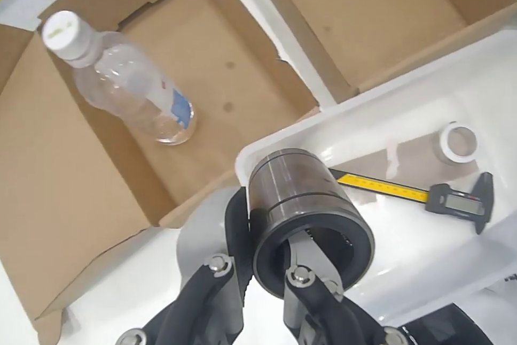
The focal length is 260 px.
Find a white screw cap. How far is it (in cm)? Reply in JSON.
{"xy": [63, 36], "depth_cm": 16.2}
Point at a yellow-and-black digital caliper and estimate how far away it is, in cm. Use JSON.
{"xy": [452, 202], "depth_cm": 28.5}
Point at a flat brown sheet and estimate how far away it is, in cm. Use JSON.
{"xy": [404, 155], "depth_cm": 30.9}
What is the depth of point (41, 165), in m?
0.319
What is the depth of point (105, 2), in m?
0.322
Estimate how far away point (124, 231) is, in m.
0.280
